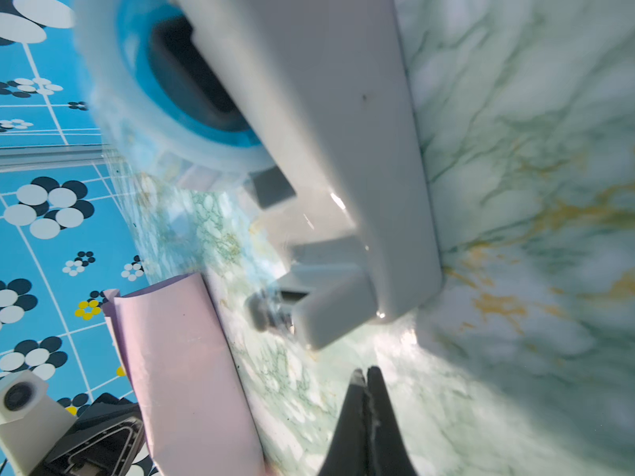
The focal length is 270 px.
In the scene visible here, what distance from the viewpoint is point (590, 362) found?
0.05 m

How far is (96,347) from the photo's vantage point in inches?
31.37

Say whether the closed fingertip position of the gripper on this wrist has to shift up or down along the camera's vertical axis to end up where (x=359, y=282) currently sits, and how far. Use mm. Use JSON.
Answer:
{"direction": "up", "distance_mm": 38}

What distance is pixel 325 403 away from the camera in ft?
0.54

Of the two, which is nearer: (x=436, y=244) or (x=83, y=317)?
(x=436, y=244)

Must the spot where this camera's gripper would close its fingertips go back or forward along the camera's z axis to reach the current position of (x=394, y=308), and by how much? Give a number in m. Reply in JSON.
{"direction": "back", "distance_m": 0.028}

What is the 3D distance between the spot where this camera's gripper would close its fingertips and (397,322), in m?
0.02

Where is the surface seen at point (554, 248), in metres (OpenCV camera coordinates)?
(0.053, 0.002, 0.052)

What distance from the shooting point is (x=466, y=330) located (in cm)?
7.5

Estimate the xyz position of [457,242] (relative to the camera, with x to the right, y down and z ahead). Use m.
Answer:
(0.040, 0.001, 0.070)

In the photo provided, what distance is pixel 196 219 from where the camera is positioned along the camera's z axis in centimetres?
27.4

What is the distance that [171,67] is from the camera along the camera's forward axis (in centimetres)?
5.7

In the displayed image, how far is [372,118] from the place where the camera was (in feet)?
0.20

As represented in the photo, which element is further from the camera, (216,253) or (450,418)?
(216,253)

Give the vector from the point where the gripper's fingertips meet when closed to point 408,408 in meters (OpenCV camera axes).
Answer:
(0.022, 0.018, 0.012)

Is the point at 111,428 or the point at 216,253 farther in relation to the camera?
the point at 111,428

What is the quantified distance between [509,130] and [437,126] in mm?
18

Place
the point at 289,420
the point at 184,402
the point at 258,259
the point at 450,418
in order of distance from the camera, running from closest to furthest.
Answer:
the point at 450,418, the point at 258,259, the point at 289,420, the point at 184,402

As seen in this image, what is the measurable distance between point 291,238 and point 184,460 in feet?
0.95

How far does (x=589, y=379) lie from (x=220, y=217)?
222mm

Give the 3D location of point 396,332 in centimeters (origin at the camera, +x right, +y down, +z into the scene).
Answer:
(3.1, 3.4, 10.0)

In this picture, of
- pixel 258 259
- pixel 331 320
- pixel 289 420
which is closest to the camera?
pixel 331 320

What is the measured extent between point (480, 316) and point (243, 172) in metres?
0.07

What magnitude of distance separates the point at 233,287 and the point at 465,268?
207mm

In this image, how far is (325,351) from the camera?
14.8 centimetres

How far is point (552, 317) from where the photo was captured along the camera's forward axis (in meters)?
0.06
